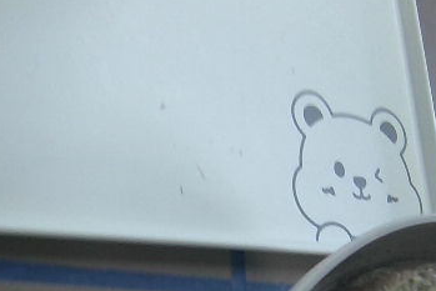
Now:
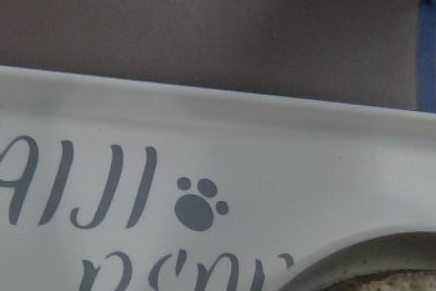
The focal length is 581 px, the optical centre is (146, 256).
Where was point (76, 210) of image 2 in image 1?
out of view
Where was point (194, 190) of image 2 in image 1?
out of view
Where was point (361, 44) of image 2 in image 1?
out of view
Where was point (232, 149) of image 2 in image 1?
out of view
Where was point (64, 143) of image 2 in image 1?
out of view
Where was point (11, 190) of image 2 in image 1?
out of view
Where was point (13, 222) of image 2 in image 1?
out of view
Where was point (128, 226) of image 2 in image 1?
out of view
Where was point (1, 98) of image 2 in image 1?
out of view
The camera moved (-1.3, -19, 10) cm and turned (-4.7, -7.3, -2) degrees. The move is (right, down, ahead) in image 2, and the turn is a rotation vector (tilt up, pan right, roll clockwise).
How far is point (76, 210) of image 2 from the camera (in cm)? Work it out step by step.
Match in image 1: out of view, so can't triangulate
Estimated depth: about 19.7 cm
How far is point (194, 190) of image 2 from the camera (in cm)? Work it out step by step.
Match in image 1: out of view, so can't triangulate
Estimated depth: about 21.1 cm
